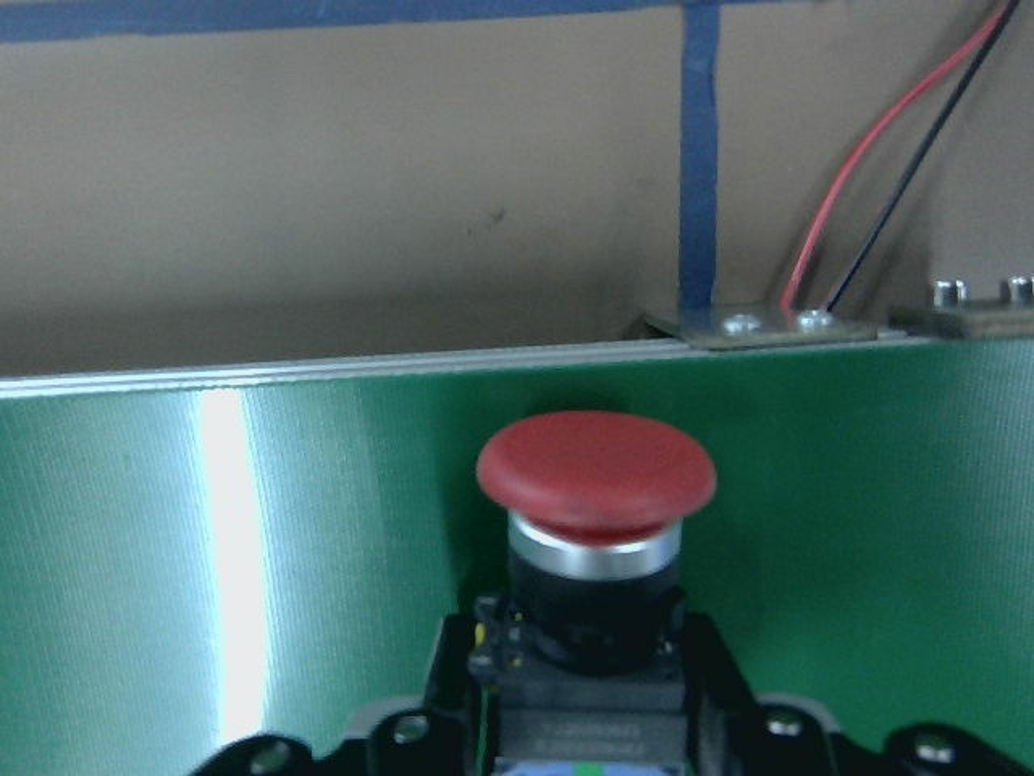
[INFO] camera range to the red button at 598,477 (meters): 0.125
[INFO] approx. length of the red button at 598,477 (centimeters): 4.1
